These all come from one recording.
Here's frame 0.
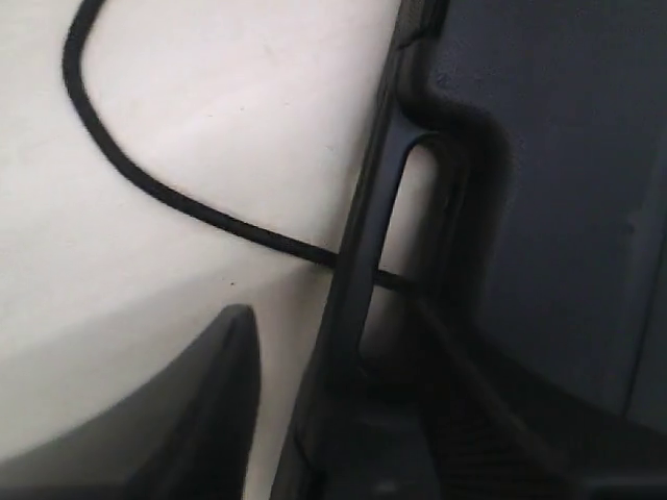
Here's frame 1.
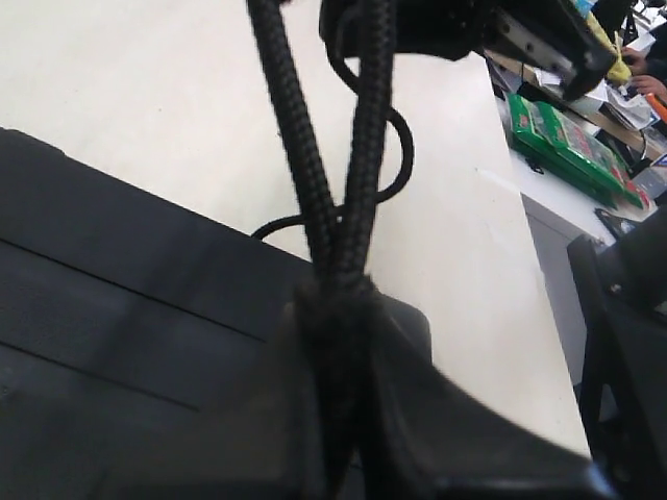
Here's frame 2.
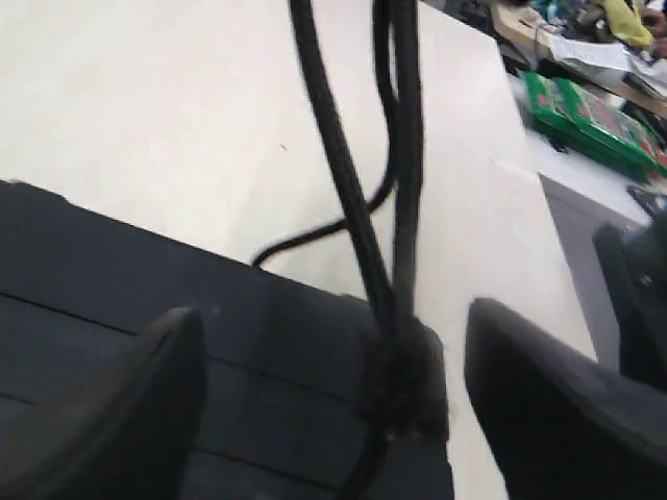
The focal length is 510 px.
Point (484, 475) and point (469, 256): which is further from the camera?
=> Point (469, 256)
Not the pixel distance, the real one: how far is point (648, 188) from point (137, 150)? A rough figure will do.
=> 101 centimetres
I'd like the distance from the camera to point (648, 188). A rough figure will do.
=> 103 centimetres
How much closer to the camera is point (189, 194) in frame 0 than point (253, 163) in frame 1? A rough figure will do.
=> 18 centimetres
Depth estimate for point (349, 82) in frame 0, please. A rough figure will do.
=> 24 centimetres
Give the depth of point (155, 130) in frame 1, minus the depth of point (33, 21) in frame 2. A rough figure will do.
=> -6 centimetres
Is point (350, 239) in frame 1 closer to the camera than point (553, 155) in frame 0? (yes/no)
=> Yes
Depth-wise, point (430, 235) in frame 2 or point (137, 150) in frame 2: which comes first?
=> Point (137, 150) in frame 2
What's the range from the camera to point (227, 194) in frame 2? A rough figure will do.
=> 39 centimetres
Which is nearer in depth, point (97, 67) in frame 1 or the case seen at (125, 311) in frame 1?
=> The case seen at (125, 311) in frame 1
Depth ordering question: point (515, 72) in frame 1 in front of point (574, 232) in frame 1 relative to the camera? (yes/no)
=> No
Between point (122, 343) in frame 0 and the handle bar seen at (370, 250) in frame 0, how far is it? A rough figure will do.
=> 12 centimetres
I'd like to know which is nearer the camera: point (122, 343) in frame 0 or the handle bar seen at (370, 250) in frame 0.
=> The handle bar seen at (370, 250) in frame 0
